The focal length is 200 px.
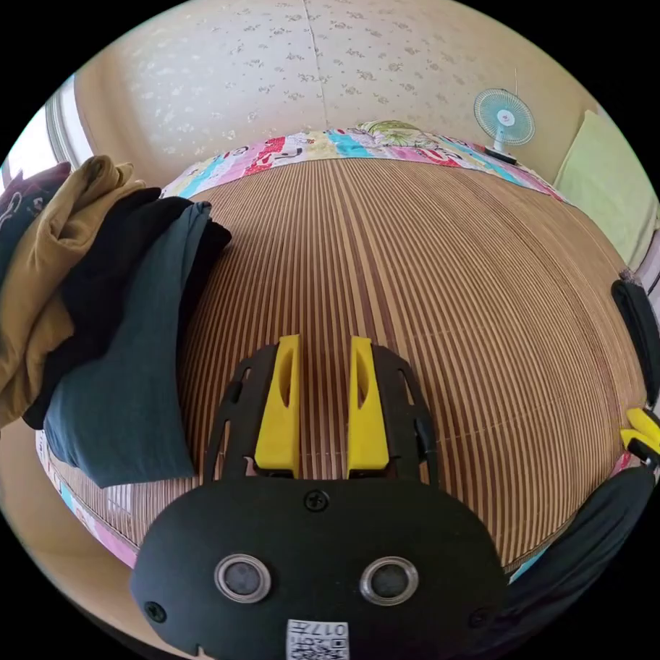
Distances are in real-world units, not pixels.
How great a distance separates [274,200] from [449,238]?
371 mm

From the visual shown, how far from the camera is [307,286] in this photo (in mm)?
251

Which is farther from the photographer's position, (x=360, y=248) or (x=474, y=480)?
(x=360, y=248)

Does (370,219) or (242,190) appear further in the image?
(242,190)

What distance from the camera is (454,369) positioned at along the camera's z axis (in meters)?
0.17

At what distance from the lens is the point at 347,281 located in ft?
0.82

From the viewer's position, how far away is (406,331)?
0.666ft

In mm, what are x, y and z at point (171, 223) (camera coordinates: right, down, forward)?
(-222, -155, 214)

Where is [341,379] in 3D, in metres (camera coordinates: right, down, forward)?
(0.011, 0.046, 0.185)

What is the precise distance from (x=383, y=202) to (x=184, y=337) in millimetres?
415

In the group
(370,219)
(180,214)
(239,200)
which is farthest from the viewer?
(239,200)

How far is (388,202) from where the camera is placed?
1.156 ft

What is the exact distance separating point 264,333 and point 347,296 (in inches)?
4.06

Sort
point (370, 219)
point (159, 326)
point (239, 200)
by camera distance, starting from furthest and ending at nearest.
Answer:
point (239, 200) > point (370, 219) > point (159, 326)

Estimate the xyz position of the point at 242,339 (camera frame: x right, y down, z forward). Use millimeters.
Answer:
(-99, 10, 221)

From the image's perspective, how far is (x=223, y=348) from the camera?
216mm

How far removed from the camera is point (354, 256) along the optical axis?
27.1 centimetres

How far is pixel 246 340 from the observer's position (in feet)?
0.72

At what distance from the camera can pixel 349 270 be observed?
0.26 metres

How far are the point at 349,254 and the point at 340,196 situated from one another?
8.13 inches

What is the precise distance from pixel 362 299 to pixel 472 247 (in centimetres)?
21.6

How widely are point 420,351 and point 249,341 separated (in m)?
0.18

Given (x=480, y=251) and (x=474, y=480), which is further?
(x=480, y=251)
